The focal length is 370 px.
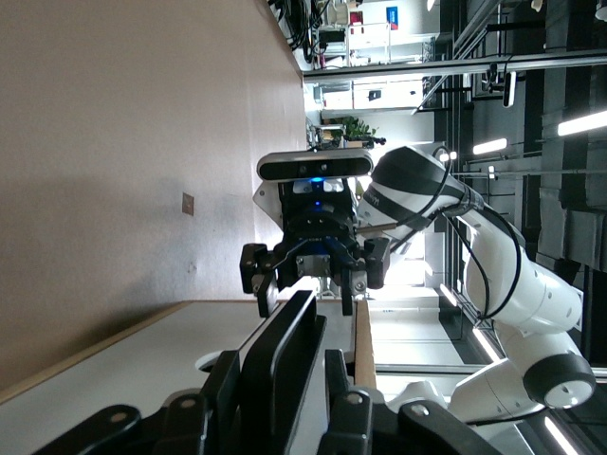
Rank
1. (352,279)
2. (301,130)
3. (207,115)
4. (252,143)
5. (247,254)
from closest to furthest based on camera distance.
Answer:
(352,279), (247,254), (207,115), (252,143), (301,130)

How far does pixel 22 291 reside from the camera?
217mm

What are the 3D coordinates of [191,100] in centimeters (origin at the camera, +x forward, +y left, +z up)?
(45.0, 14.2, 16.2)

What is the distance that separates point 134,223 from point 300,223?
0.150 metres

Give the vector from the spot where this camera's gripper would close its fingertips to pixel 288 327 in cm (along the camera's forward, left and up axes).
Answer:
(1.6, -0.2, 1.5)

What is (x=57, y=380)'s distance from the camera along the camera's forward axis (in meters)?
0.220

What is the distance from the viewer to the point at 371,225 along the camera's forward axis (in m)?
0.451

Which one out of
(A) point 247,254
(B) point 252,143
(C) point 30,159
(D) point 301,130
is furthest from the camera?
(D) point 301,130

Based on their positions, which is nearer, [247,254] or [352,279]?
[352,279]

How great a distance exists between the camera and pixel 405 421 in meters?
0.105

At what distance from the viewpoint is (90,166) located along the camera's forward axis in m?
0.277

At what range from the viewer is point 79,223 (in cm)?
26.4

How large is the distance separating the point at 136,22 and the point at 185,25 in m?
0.116

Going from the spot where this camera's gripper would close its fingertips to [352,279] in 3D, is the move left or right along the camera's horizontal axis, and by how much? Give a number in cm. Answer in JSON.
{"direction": "right", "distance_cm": 4.9}

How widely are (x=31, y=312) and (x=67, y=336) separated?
0.118 ft

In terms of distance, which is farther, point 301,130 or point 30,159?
point 301,130

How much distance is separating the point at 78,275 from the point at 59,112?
0.114 m

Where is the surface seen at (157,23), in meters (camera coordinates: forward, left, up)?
(0.377, 0.154, 0.216)

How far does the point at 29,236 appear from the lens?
223 mm

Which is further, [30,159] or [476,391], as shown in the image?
[476,391]

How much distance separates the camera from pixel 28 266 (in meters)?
0.222

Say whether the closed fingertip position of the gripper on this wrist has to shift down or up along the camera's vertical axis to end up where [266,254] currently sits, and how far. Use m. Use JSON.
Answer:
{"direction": "up", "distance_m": 0.041}

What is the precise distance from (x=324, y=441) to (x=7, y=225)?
0.719 ft

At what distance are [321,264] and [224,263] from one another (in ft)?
0.834

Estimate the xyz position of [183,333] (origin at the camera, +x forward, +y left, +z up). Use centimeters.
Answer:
(29.7, 10.0, -8.2)

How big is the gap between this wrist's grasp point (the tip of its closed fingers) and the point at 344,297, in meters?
0.158

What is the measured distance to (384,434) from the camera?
10.6cm
